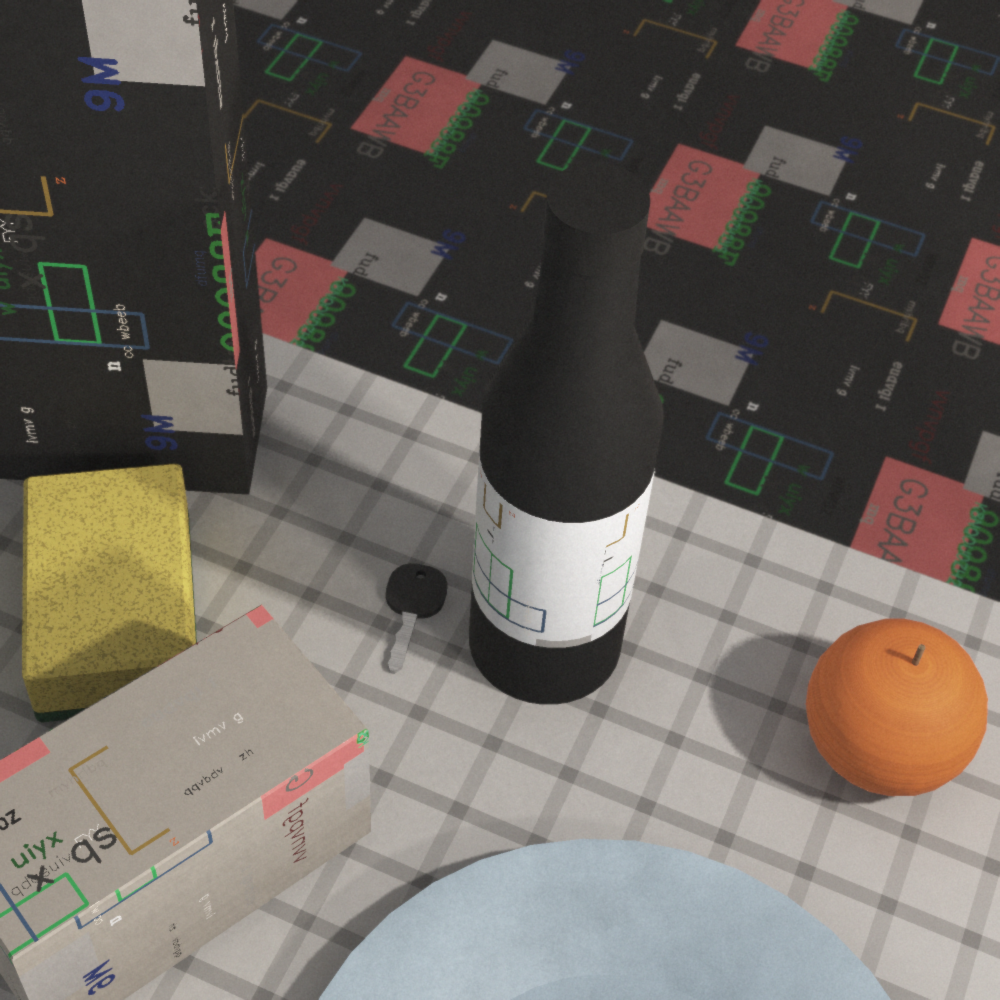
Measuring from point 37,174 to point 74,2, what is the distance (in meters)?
0.074

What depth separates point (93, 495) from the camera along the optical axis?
2.223ft

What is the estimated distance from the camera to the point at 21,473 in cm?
71.7

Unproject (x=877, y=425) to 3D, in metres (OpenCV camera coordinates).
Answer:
(0.338, -0.067, 1.565)

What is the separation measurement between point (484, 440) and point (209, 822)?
151 mm

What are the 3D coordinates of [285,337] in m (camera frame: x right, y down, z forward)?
(-0.196, -0.148, 1.597)

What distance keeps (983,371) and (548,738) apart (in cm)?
106.5

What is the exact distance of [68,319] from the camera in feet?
2.111

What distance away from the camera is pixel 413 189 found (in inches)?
67.98

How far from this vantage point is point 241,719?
57.3cm

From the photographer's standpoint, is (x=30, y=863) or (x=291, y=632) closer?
(x=30, y=863)

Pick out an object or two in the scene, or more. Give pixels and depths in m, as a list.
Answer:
- key [413,603]: 0.689 m

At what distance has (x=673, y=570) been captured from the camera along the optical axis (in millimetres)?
709

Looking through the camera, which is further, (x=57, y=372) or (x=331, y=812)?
(x=57, y=372)

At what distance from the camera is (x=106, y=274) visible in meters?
0.624

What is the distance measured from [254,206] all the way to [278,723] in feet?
3.923

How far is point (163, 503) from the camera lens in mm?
677

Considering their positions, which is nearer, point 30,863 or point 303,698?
point 30,863
